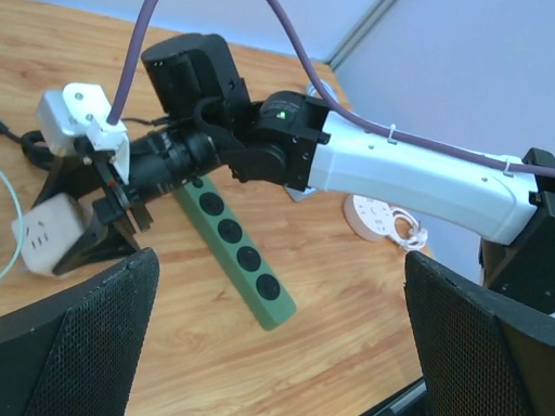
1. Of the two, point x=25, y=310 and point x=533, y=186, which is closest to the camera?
point x=25, y=310
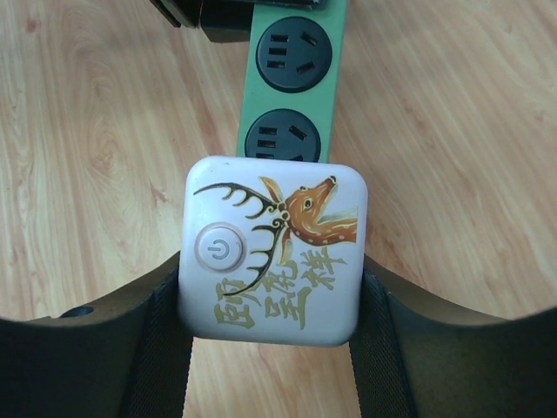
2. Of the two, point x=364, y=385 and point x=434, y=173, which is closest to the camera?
point x=364, y=385
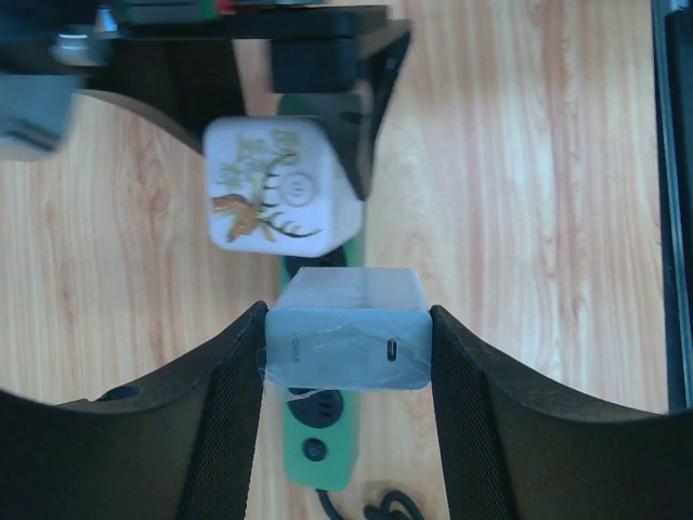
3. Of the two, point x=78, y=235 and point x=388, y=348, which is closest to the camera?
point x=388, y=348
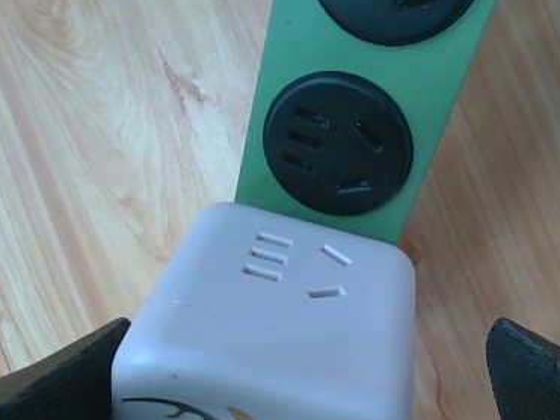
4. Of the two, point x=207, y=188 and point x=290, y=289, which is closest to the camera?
point x=290, y=289
